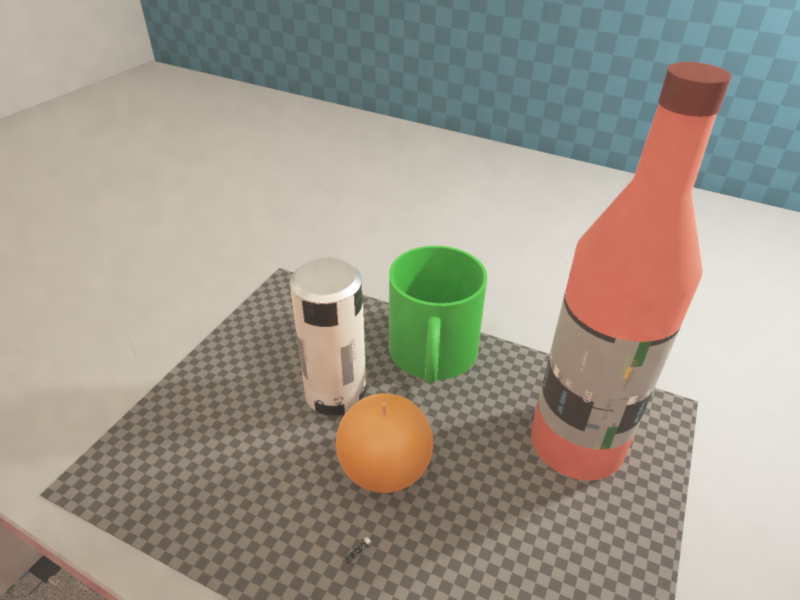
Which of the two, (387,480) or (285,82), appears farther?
(285,82)

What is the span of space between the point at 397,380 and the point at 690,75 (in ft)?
1.117

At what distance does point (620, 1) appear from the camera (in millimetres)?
744

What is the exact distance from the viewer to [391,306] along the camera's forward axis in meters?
0.523

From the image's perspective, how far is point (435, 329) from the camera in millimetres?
480

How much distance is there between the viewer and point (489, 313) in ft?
2.020

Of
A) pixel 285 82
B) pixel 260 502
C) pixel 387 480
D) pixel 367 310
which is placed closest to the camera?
pixel 387 480

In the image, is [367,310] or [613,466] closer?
[613,466]

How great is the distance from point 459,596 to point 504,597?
30 millimetres

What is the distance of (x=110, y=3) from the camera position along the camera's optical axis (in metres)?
1.075

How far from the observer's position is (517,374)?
1.799ft

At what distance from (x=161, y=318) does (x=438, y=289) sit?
28.2 cm

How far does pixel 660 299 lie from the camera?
34.6cm

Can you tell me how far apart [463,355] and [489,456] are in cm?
9.4

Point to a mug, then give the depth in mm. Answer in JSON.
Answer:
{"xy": [418, 317], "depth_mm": 498}

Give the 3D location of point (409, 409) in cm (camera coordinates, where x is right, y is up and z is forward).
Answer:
(0.7, -8.0, 43.6)

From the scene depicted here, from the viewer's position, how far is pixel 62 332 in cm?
58.7

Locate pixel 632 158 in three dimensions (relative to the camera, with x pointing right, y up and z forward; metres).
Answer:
(0.330, 0.201, 0.847)

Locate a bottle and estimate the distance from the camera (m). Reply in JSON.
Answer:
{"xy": [629, 289], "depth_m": 0.346}
